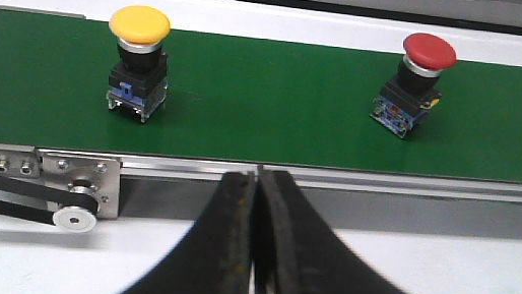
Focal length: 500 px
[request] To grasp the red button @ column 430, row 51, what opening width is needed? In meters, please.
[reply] It measures about 0.037m.
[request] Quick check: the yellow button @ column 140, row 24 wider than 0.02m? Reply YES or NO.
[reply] YES
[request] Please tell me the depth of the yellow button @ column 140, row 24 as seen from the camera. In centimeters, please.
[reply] Depth: 31.3cm.
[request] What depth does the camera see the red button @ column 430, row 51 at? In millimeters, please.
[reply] Approximately 349mm.
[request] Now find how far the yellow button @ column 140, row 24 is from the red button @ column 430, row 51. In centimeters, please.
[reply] I'd say 19.8cm.
